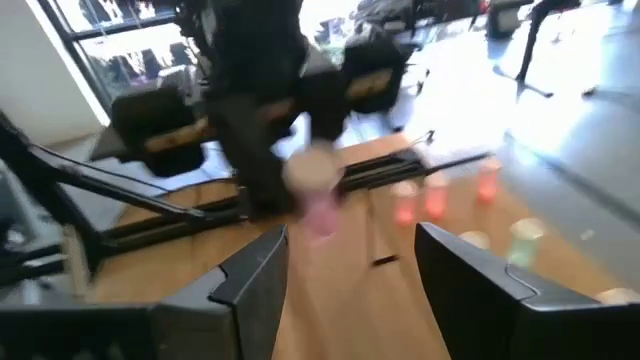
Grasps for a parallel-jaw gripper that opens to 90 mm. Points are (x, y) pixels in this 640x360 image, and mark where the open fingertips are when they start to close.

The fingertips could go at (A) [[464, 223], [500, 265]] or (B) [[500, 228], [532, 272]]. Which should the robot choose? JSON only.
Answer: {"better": "B", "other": "misses"}

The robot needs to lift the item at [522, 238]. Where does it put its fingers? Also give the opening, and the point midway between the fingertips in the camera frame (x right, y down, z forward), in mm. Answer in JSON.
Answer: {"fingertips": [[498, 237], [548, 255]], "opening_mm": 50, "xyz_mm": [214, 73, 352]}

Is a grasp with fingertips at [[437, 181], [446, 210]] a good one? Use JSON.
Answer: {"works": true}

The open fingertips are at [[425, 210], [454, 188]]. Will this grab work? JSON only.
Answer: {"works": true}

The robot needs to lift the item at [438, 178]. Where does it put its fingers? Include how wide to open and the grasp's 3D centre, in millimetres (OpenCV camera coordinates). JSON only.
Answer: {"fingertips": [[415, 197], [453, 194]], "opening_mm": 51, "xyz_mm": [146, 21, 436]}

